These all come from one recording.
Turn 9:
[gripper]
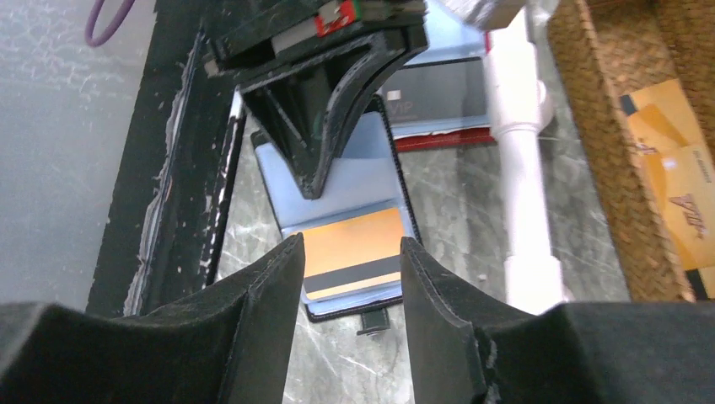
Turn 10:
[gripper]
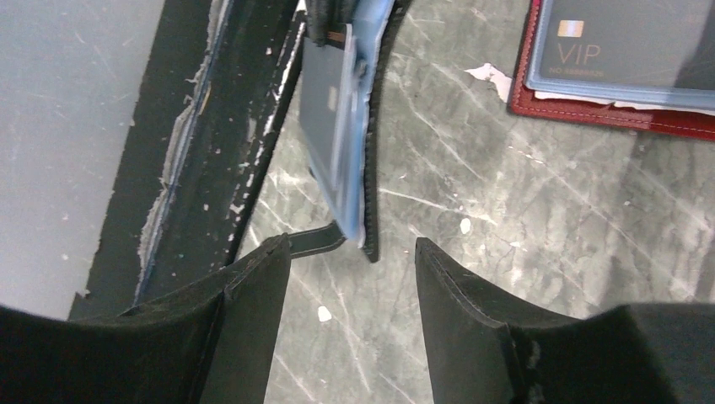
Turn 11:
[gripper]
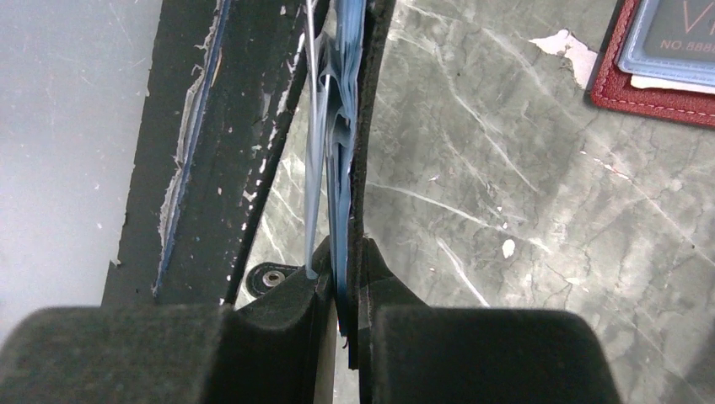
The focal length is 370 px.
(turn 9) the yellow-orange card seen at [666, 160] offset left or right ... right by 0.229 m
